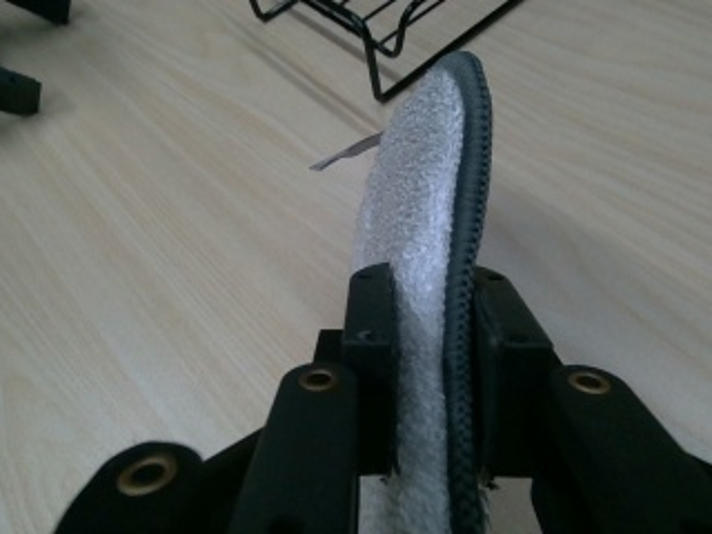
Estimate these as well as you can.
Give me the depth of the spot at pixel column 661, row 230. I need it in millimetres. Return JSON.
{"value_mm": 180}

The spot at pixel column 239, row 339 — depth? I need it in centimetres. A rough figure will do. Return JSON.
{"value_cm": 19}

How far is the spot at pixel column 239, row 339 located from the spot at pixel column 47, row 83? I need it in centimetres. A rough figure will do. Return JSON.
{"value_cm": 22}

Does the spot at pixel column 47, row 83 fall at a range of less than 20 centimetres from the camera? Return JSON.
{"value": false}

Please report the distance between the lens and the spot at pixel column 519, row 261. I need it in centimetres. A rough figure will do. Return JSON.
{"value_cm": 19}

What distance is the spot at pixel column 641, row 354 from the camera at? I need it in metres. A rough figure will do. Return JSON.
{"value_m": 0.16}

